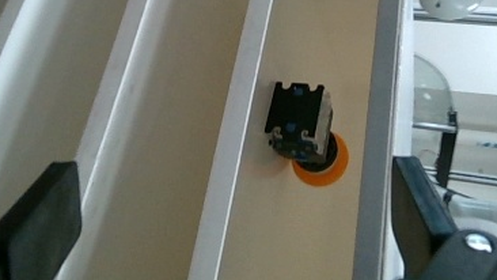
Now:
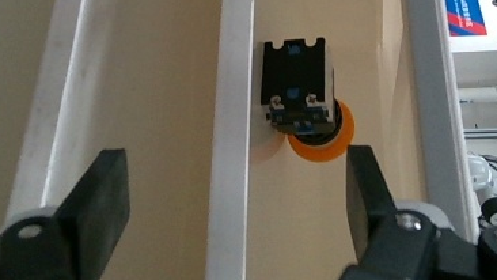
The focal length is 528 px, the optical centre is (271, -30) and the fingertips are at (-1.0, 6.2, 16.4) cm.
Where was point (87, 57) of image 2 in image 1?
[136, 76]
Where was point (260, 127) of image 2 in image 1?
[263, 149]
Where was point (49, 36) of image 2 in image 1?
[109, 59]
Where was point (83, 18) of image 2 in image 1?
[136, 47]
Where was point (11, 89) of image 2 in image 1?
[78, 89]
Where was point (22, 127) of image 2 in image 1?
[82, 124]
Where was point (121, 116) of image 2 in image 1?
[158, 121]
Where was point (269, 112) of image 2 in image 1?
[271, 139]
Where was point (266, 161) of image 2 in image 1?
[272, 177]
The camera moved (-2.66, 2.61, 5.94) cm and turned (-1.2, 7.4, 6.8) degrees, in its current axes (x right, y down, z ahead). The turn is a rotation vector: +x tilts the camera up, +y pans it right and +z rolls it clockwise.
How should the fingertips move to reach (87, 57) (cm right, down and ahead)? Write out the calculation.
Match in image 1: (136, 76)
Lens distortion: small
With the camera's turn undone = (136, 76) rotated by (1.2, -7.4, -6.8) degrees = (75, 89)
Disparity in y = 89 − 57 = 32 px
Pixels from centre = 89 − (-30) = 119 px
Depth = (focal length × move down − pixels from centre × move ahead) ÷ disparity = (528 × 2.61 − 119 × 5.94) ÷ 32 = (1378.08 − 706.86) ÷ 32 = 671.22 ÷ 32 = 21.0 cm
Right of the camera = (x − centre x) × depth ÷ focal length = (87 − 271) × 21.0 ÷ 528 = -7.3 cm
Down from the camera = (y − centre y) × depth ÷ focal length = (57 − (-30)) × 21.0 ÷ 528 = 3.5 cm
Offset = (right, down, depth) − fingertips = (-7.3, 3.5, 21.0) − (-1.0, 6.2, 16.4) = (-6.3, -2.7, 4.6) cm
Would closing now pinch that exact spot? no
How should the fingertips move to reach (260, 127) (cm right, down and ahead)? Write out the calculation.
Match in image 1: (263, 149)
Lens distortion: small
With the camera's turn undone = (263, 149) rotated by (1.2, -7.4, -6.8) degrees = (215, 142)
Disparity in x = 215 − 260 = -45 px
Pixels from centre = 215 − 271 = -56 px
Depth = (focal length × move right − pixels from centre × move ahead) ÷ disparity = (528 × (-2.66) − (-56) × 5.94) ÷ (-45) = (-1404.48 − (-332.64)) ÷ (-45) = -1071.84 ÷ (-45) = 23.8 cm
Right of the camera = (x − centre x) × depth ÷ focal length = (260 − 271) × 23.8 ÷ 528 = -0.5 cm
Down from the camera = (y − centre y) × depth ÷ focal length = (127 − (-30)) × 23.8 ÷ 528 = 7.1 cm
Offset = (right, down, depth) − fingertips = (-0.5, 7.1, 23.8) − (-1.0, 6.2, 16.4) = (0.5, 0.9, 7.4) cm
Would closing now pinch that exact spot? no
